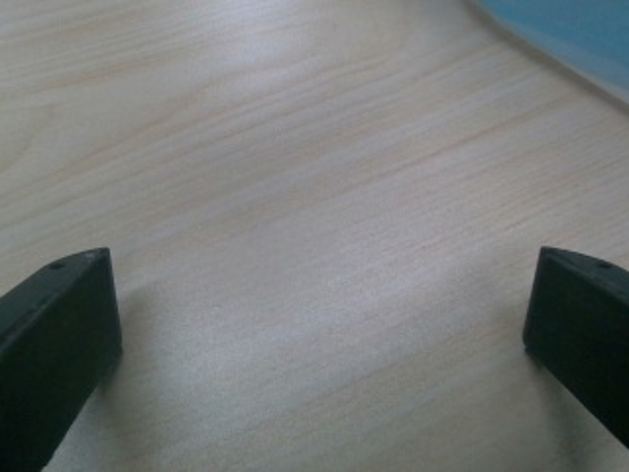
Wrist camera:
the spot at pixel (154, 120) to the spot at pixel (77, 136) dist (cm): 2.6
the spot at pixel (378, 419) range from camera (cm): 10.8
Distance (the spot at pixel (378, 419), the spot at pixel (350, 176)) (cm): 7.3
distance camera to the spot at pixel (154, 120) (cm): 14.3
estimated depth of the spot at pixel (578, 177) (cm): 14.7
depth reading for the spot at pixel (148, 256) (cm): 12.3
